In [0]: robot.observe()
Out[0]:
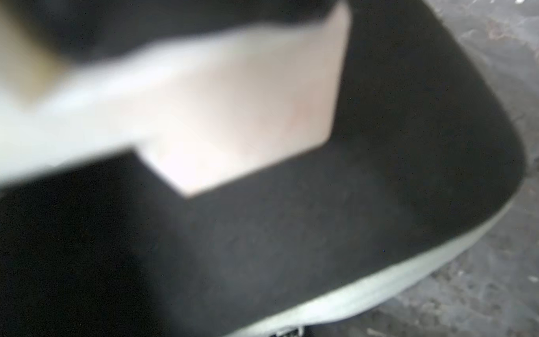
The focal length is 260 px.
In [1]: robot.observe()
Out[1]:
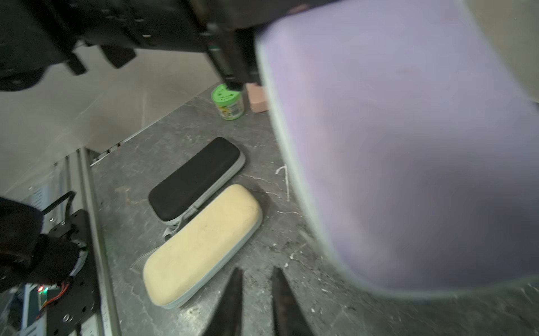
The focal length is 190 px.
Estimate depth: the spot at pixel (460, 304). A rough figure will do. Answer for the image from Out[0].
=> 0.09 metres
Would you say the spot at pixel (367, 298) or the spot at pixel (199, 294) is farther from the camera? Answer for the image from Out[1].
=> the spot at pixel (199, 294)
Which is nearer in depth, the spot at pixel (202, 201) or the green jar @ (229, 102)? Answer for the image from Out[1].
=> the spot at pixel (202, 201)
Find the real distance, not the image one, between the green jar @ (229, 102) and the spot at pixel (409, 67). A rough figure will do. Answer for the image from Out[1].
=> 0.36 metres
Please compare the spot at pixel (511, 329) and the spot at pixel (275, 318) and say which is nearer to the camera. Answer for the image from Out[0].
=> the spot at pixel (275, 318)
